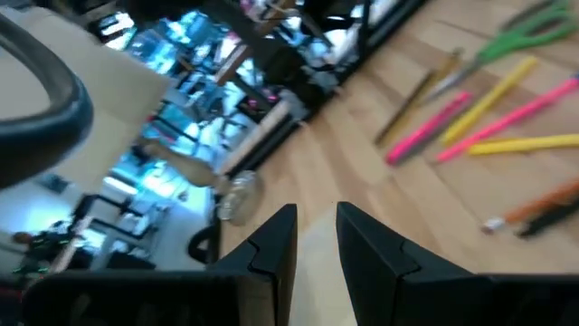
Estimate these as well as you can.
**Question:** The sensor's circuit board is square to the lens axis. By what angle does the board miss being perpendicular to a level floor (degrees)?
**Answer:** 30

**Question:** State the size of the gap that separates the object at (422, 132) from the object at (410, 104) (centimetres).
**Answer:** 2.9

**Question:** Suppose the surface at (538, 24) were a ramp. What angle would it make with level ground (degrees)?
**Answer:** 3

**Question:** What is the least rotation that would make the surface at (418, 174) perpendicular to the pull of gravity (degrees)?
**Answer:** 0

